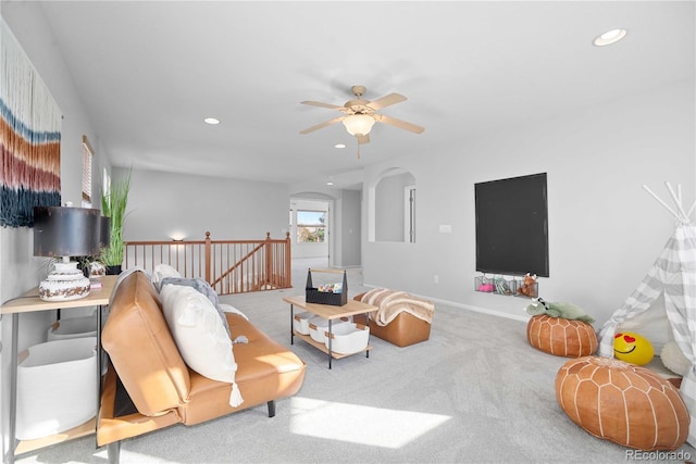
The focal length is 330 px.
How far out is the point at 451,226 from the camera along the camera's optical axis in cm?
501

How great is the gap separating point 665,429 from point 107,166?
299 inches

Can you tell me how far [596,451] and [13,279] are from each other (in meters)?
3.07

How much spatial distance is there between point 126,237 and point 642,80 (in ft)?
29.5

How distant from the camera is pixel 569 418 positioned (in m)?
2.02

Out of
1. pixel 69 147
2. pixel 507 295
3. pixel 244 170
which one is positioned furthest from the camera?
pixel 244 170

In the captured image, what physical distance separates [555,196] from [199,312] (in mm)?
3945

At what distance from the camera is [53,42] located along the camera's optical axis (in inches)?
91.1

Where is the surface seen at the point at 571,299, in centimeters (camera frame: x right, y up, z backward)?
(251, -76, -372)

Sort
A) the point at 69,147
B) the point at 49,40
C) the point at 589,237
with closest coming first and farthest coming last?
the point at 49,40 → the point at 69,147 → the point at 589,237

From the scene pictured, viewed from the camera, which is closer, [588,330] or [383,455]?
[383,455]

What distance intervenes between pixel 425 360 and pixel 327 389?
3.23 feet

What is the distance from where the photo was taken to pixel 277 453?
1.69 meters

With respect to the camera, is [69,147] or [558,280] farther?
[558,280]

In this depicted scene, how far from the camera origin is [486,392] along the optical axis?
2330mm

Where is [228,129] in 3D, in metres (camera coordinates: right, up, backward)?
(-1.60, 1.37, -4.45)

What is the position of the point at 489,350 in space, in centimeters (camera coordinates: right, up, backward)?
(135, -112, -315)

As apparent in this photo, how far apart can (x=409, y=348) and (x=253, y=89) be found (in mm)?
2908

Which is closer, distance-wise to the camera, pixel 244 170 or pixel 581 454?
pixel 581 454

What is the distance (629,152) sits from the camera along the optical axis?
3.32 metres

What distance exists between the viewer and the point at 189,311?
158 centimetres

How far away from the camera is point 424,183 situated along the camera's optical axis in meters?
5.45

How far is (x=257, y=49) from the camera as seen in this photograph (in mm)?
2490
